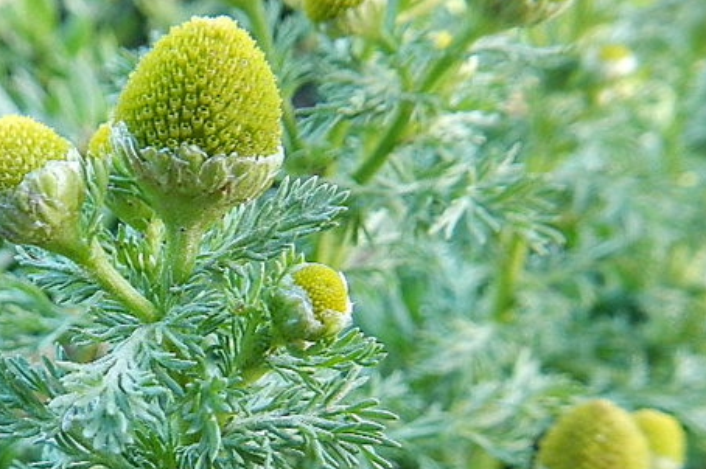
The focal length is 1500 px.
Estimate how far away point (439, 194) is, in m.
0.093
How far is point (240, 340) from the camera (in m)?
0.076
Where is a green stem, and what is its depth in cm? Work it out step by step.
Location: (411, 103)
Edge pixels: (356, 182), (476, 20)
Size in pixels = √((476 − 356)² + (182 − 20)²) = 202 px
True size ≈ 1.2 cm
Depth = focal length × true size / size in pixels = 1500 × 1.2 / 202 = 8.9 cm
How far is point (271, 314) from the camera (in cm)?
7.5
